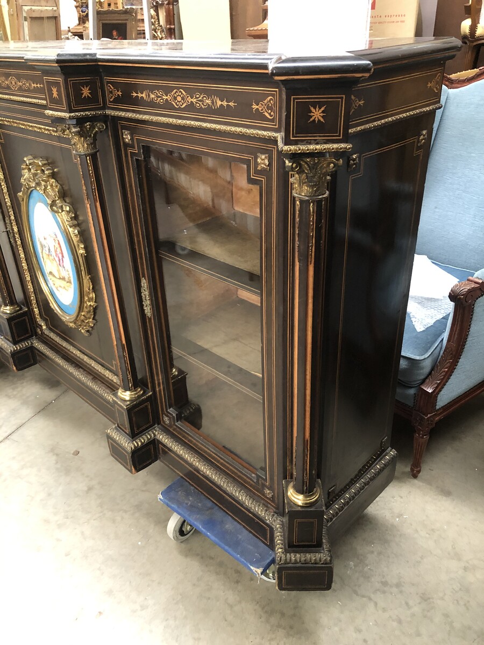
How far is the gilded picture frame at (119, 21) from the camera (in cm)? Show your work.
Edges: (97, 23), (137, 23)
Physical span ≈ 14.5 cm
Span in the image = 137 − 97 = 40 px
Focal length ≈ 490 px
Distance from the camera = focal length × physical span / span in the image = 490 × 14.5 / 40 = 177.6 cm
